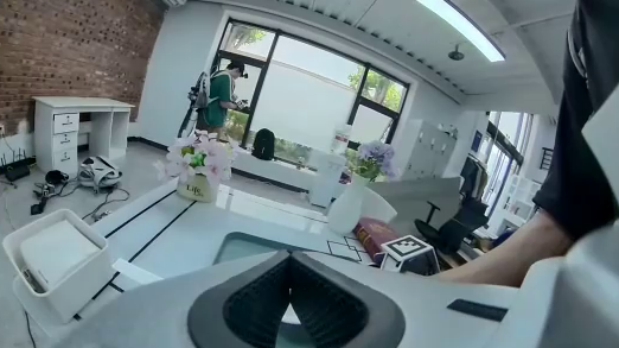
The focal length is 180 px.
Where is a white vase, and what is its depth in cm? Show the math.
Location: (344, 214)
Edge pixels: (335, 231), (363, 177)
Size in the image = sqrt((363 - 335)**2 + (231 - 177)**2) = 61 px
Physical size ~ 19.9 cm
Distance from the camera = focal length * physical size / size in the image = 180 * 19.9 / 61 = 58.7 cm
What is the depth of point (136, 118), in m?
2.69
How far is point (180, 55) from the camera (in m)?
2.50
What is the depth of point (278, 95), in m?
2.97
